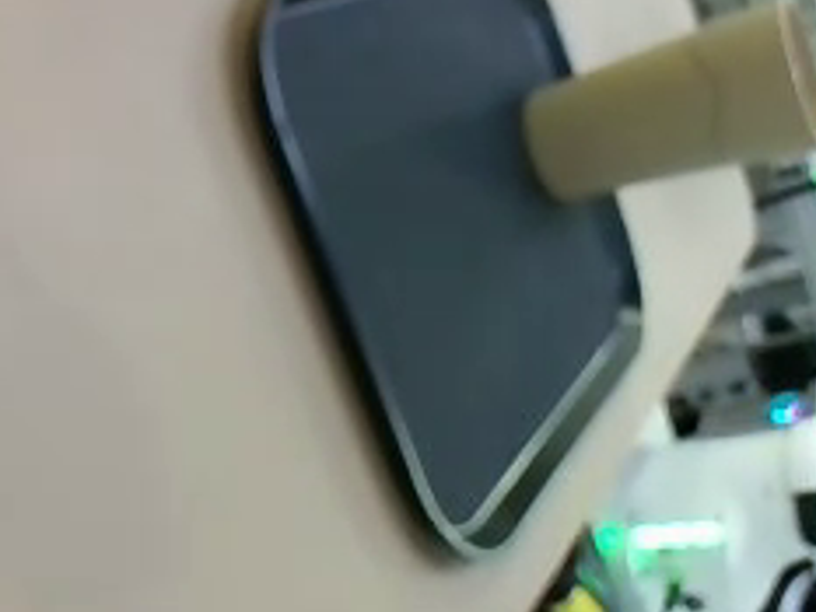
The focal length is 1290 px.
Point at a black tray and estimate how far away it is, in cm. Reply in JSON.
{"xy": [481, 299], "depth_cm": 61.4}
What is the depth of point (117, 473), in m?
0.38
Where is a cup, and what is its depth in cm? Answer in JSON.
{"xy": [723, 92], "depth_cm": 63.8}
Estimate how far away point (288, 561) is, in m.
0.45
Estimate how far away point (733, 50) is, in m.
0.63
